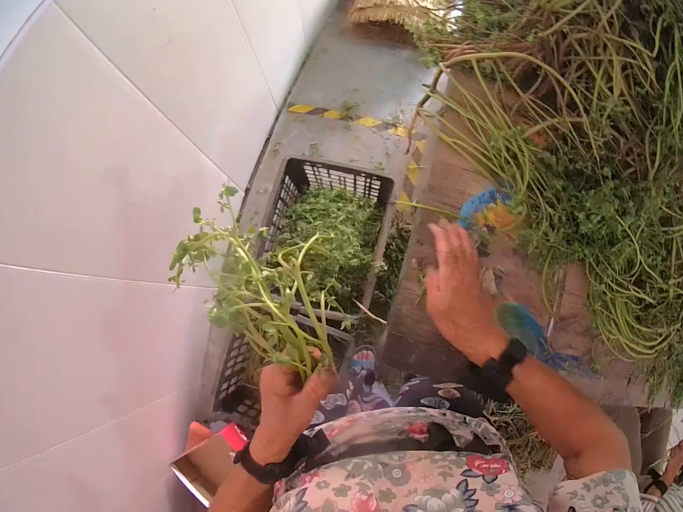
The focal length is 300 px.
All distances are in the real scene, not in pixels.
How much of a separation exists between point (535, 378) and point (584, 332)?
21.3cm

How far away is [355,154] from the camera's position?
1209mm

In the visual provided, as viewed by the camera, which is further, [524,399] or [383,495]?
[524,399]

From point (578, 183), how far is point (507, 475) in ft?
1.330

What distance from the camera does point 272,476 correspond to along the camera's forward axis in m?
0.257

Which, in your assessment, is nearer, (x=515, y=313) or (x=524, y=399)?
(x=524, y=399)

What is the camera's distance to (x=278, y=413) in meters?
0.259

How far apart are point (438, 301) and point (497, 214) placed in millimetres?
162

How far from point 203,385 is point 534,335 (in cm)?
120.4

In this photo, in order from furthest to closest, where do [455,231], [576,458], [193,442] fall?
[193,442]
[455,231]
[576,458]

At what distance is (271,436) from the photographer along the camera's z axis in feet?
0.856

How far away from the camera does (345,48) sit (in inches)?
50.33

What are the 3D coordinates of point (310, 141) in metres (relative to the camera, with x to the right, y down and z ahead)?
(-0.134, -0.486, 1.212)

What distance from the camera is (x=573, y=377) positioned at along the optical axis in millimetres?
335

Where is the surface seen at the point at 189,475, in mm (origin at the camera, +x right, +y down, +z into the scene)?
(-648, 882, 874)

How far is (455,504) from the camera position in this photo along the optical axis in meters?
0.170

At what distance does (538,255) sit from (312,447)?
15.89 inches

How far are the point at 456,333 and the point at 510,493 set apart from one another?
0.601ft

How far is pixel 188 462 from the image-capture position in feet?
2.799

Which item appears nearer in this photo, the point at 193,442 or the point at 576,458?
the point at 576,458

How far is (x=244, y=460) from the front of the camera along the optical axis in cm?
26.0

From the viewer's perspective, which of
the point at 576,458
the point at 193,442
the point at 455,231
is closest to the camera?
the point at 576,458

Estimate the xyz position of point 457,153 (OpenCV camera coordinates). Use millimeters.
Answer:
(156, -143, 376)
